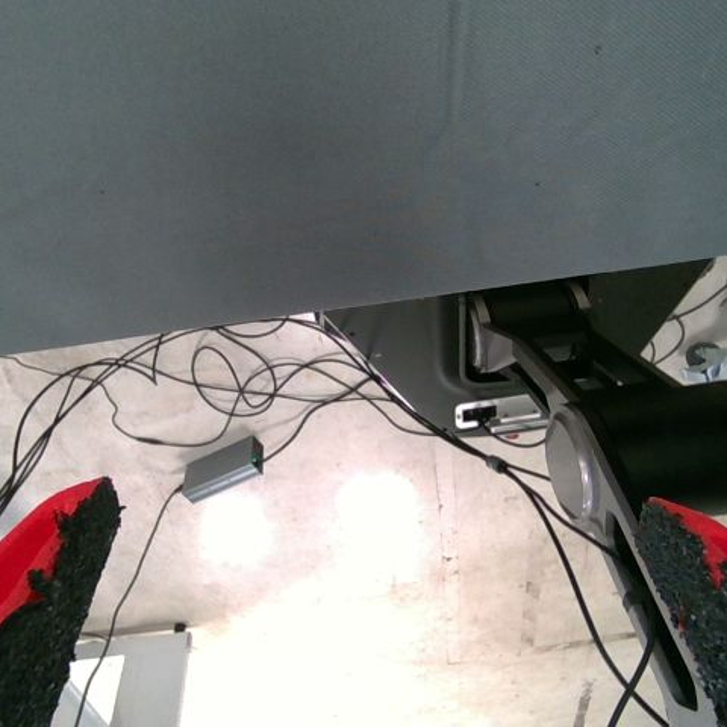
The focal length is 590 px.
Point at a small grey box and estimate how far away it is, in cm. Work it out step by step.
Pixel: (235, 462)
Edge pixels: (181, 487), (263, 451)
Apparent size = sqrt((263 - 181)^2 + (487 - 451)^2) = 90 px
Actual size: about 21.9 cm
Distance from the camera = focal length * actual size / apparent size = 590 * 21.9 / 90 = 143.6 cm
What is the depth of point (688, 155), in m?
0.211
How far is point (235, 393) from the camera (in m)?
1.352
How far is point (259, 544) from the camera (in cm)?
168.0
